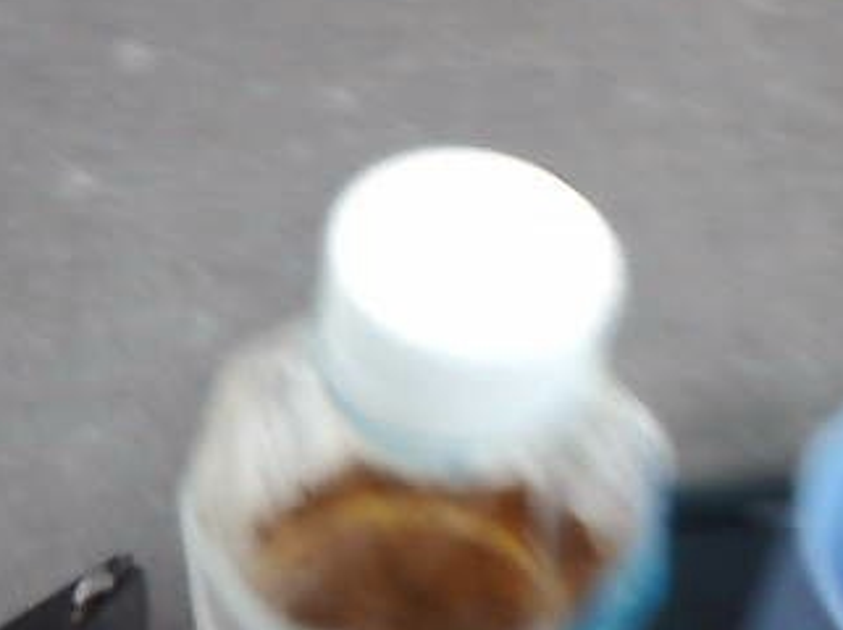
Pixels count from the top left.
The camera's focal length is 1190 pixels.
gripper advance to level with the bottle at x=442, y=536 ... 11 mm.
